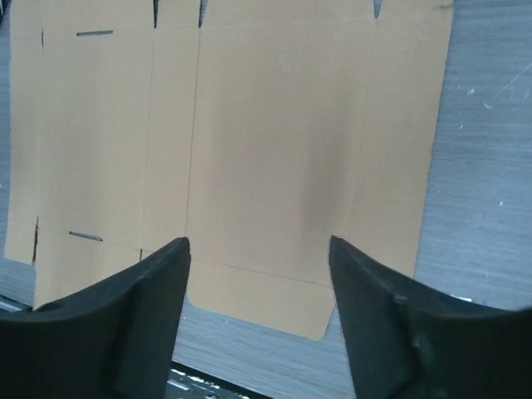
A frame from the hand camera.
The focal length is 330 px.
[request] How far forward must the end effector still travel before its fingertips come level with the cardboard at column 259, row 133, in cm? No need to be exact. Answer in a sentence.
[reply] Along the gripper's pointing direction, the cardboard at column 259, row 133 lies ahead of the fingertips by 19 cm.
